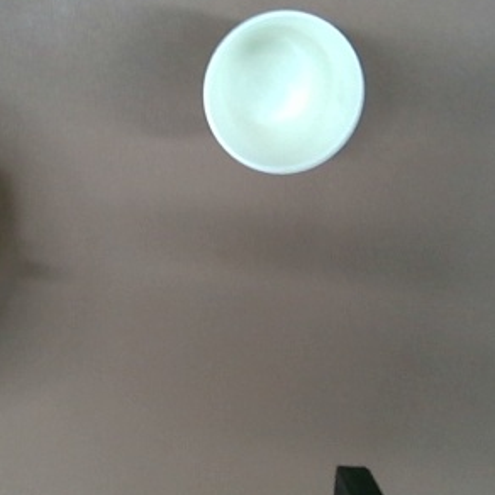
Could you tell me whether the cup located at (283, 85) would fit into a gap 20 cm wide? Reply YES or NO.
YES.

